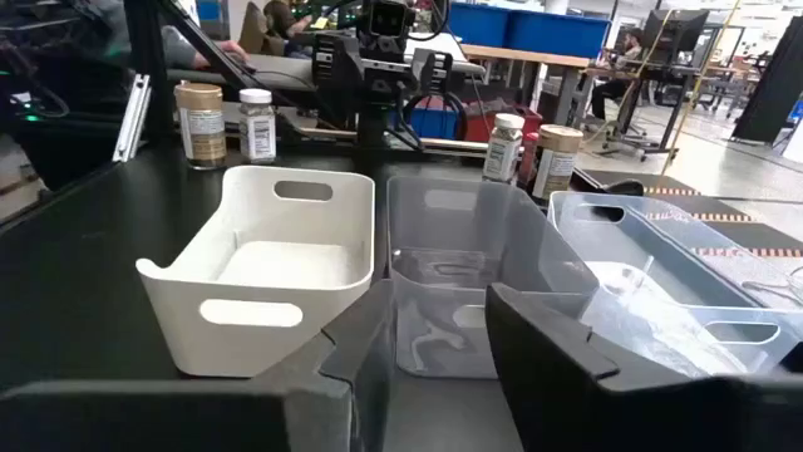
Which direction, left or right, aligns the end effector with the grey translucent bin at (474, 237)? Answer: right
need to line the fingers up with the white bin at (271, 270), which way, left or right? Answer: left
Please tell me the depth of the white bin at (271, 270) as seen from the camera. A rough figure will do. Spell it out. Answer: three hundred eighty-two millimetres
